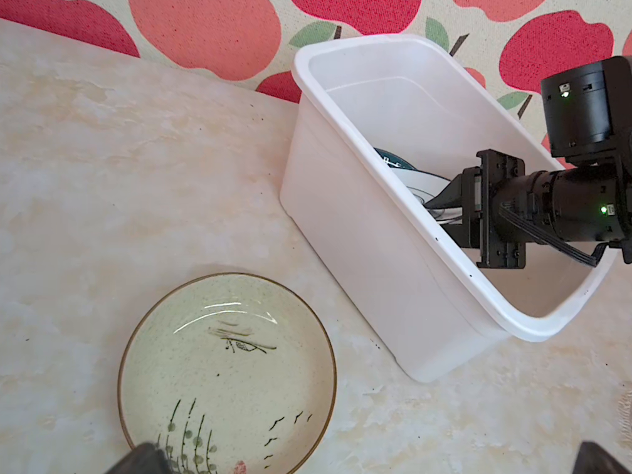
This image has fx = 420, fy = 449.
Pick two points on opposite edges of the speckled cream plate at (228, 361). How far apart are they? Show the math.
Actual size ≈ 17.4 cm
Opposite edges: (151, 309), (305, 460)
Size in pixels = √((305 - 151)² + (460 - 309)²) = 216 px
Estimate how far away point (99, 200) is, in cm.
43.1
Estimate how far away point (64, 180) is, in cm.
43.0
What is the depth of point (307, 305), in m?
0.417
